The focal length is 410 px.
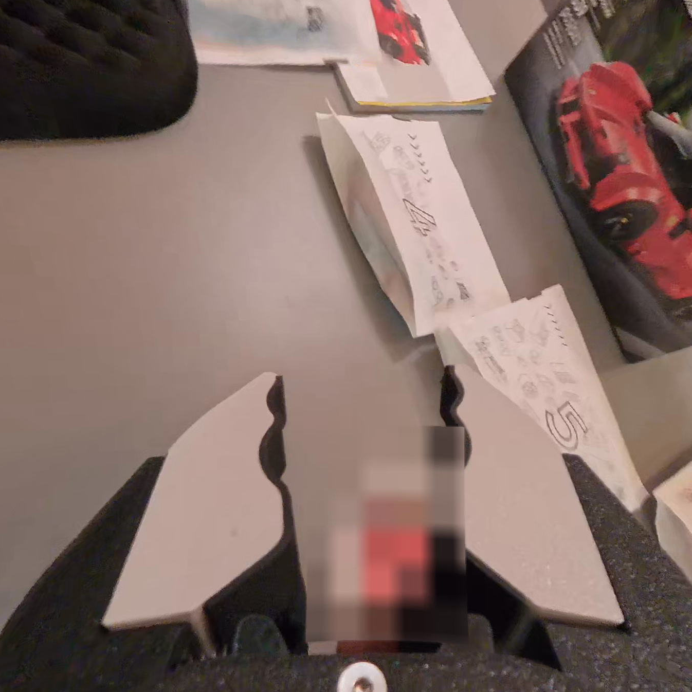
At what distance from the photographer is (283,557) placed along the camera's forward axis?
0.067 meters

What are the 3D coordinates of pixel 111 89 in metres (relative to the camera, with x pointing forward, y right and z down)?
(0.202, -0.100, -0.107)

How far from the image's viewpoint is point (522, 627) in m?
0.056

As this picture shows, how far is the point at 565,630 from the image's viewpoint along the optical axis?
53 mm

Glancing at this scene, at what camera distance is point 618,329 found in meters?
0.324

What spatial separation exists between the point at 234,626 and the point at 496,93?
0.410 metres

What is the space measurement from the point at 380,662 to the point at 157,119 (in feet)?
0.788

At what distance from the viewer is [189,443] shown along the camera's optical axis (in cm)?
9.5

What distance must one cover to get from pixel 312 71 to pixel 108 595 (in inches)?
11.71

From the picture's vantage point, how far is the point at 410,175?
0.921 feet

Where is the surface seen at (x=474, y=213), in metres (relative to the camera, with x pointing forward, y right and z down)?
(0.301, 0.091, -0.090)

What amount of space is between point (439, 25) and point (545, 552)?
1.279 ft

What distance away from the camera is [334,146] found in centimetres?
25.2

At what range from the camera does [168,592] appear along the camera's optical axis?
0.061m

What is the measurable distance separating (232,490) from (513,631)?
0.184ft

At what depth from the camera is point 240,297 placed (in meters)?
0.209

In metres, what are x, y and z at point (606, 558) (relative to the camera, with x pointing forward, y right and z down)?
(0.062, 0.044, 0.035)

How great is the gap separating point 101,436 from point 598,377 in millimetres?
317
